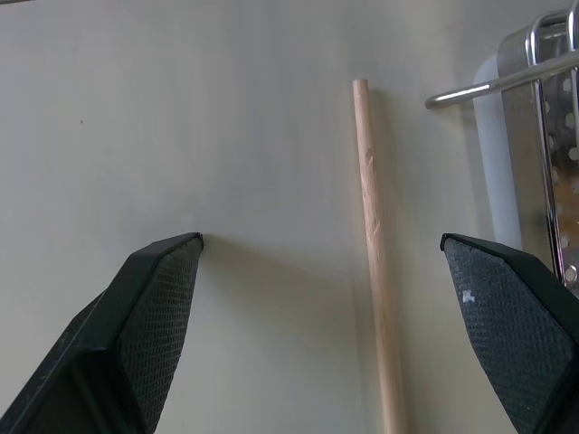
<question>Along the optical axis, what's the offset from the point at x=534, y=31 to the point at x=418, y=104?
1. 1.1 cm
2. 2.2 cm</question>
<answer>2</answer>
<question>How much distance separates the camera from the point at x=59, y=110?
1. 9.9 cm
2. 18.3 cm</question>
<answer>1</answer>
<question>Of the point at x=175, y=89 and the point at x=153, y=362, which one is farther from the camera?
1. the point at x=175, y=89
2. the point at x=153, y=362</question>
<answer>1</answer>
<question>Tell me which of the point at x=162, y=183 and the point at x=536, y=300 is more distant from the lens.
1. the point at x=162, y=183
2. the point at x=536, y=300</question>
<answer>1</answer>
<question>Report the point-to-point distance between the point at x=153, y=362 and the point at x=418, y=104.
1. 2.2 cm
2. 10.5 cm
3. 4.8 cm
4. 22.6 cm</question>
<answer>2</answer>
